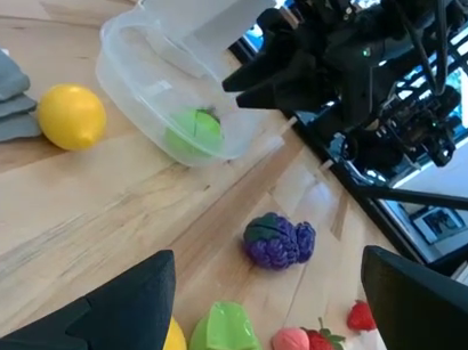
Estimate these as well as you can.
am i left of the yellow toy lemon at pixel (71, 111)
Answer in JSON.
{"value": false}

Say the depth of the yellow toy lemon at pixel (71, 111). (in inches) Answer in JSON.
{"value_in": 9.4}

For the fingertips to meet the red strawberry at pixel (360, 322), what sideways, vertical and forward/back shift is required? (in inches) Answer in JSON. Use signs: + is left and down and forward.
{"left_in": -5.3, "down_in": 8.6, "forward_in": 9.9}

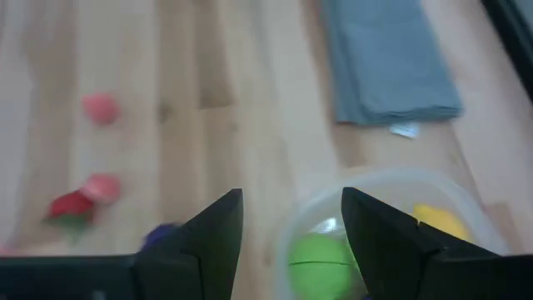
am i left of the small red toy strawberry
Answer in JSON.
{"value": false}

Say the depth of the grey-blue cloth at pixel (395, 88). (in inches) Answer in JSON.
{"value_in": 11.0}

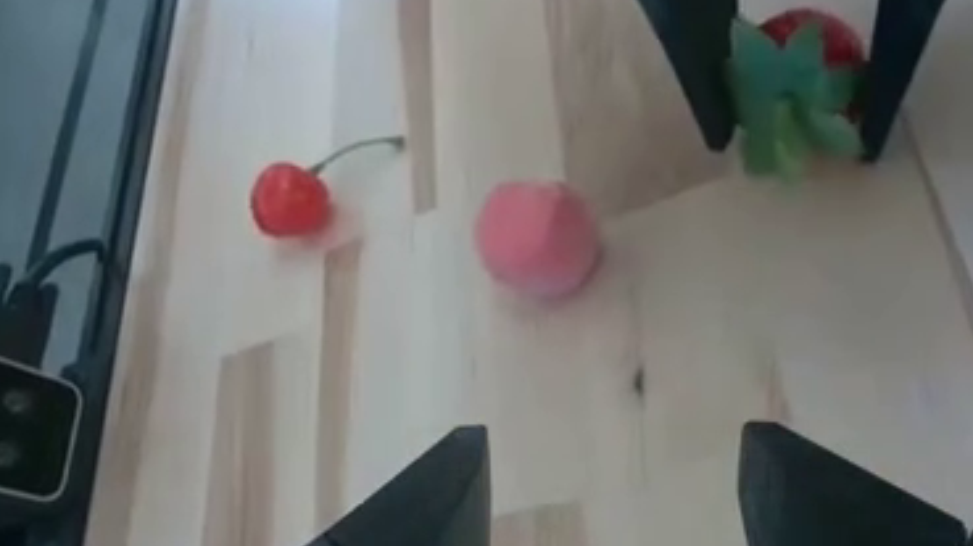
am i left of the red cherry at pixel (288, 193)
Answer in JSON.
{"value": false}

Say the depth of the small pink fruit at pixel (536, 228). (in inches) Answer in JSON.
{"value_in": 8.4}

